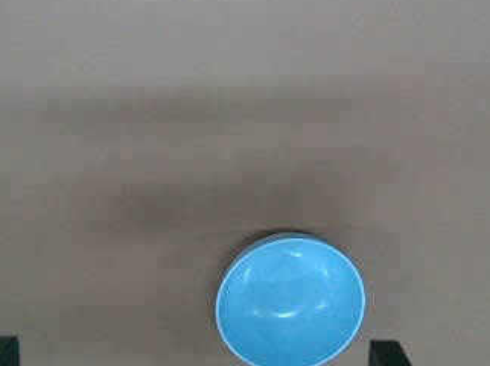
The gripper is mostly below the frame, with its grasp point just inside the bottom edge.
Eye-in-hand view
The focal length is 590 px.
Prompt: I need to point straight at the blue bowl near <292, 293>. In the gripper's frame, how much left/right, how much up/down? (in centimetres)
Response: Right by 6.6 centimetres, then down by 13.1 centimetres

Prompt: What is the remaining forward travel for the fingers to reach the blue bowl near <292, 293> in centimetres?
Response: 39.2 centimetres

